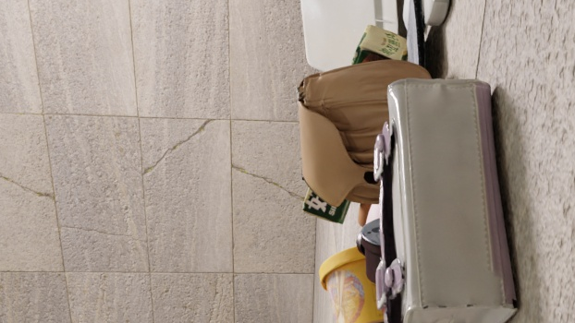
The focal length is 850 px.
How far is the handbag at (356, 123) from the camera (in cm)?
91.6
